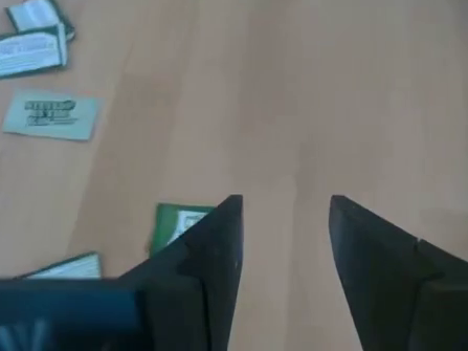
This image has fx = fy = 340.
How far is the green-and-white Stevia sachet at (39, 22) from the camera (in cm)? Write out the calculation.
Actual span: about 3.2 cm
Opposite edges: (27, 30), (62, 10)
Span in the image = sqrt((62 - 27)^2 + (30 - 10)^2) = 40 px
Distance = focal length * actual span / span in the image = 340 * 3.2 / 40 = 27.2 cm
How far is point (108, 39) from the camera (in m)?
0.272
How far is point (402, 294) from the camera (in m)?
0.065
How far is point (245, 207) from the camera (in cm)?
23.0
